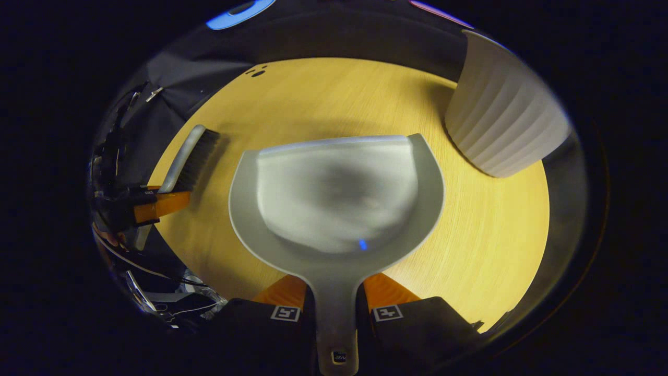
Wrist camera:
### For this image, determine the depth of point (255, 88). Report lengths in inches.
12.1 inches

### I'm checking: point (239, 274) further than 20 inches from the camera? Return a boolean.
false

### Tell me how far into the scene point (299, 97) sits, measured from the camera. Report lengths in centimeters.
27.1 centimeters

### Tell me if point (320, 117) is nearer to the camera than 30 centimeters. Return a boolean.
true

